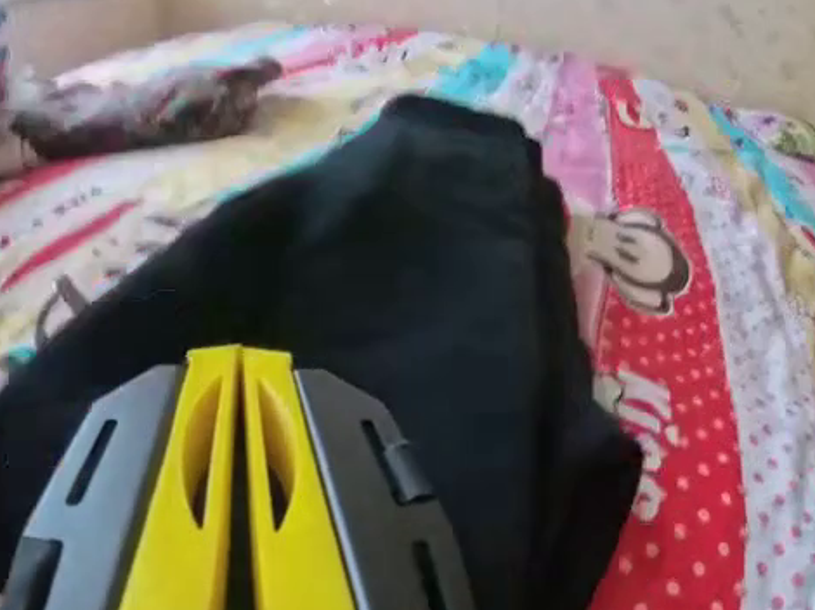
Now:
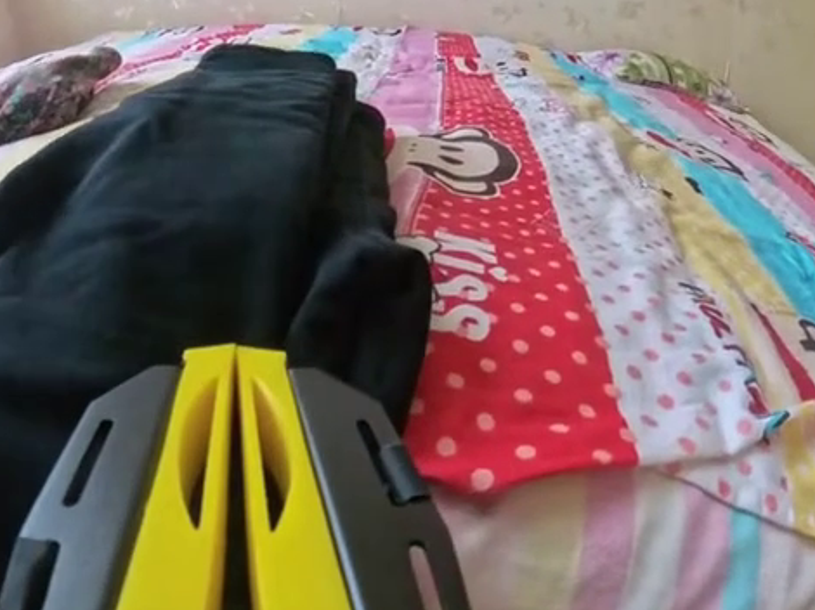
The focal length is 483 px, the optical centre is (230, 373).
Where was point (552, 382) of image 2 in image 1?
[697, 575]
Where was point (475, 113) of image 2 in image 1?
[647, 190]
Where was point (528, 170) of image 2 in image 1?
[699, 281]
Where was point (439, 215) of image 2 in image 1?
[620, 342]
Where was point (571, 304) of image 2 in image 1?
[727, 481]
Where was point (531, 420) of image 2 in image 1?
out of view
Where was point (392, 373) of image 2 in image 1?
[580, 572]
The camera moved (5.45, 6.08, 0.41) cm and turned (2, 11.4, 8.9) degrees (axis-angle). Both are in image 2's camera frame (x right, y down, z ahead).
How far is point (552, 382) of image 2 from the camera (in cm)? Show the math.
In image 1: (697, 575)
Lens distortion: too large to triangulate
Estimated depth ≈ 17.4 cm
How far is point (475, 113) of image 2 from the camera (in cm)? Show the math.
In image 1: (647, 190)
Lens distortion: too large to triangulate
Estimated depth ≈ 52.3 cm
